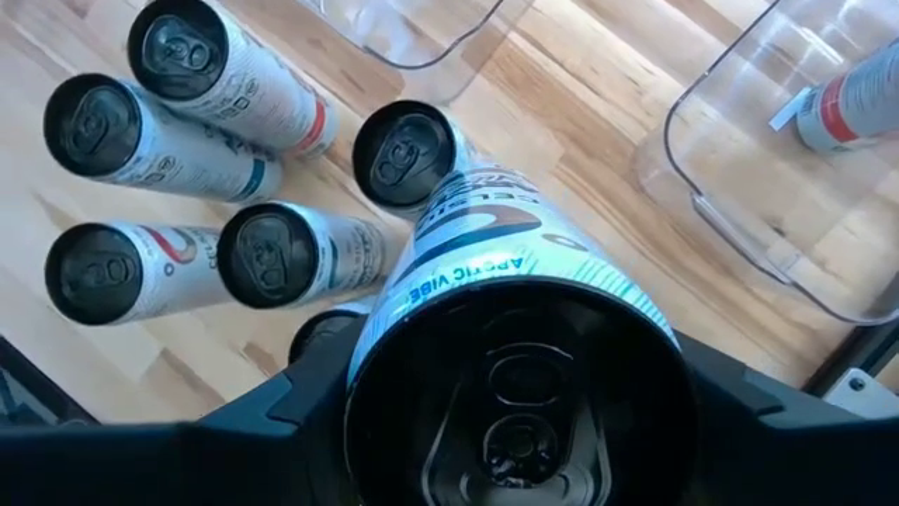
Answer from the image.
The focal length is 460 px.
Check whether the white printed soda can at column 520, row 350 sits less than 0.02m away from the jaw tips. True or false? false
